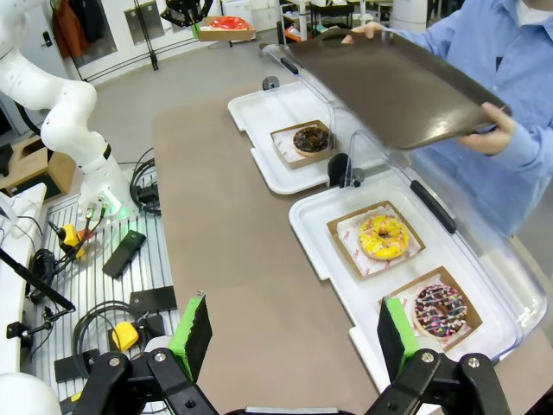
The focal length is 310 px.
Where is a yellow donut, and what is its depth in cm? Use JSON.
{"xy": [383, 233], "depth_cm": 55.1}
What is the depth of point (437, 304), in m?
0.443
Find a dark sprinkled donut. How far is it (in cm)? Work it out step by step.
Pixel: (312, 138)
Edge pixels: (293, 139), (327, 139)
Size in the image = 327 - 293 = 34 px
True size: about 8.5 cm
Distance from the camera = focal length * true size / size in the image = 310 * 8.5 / 34 = 77.5 cm
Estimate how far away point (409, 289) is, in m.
0.489
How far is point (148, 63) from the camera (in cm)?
356.1
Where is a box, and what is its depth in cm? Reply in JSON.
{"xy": [35, 164], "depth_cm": 192.4}
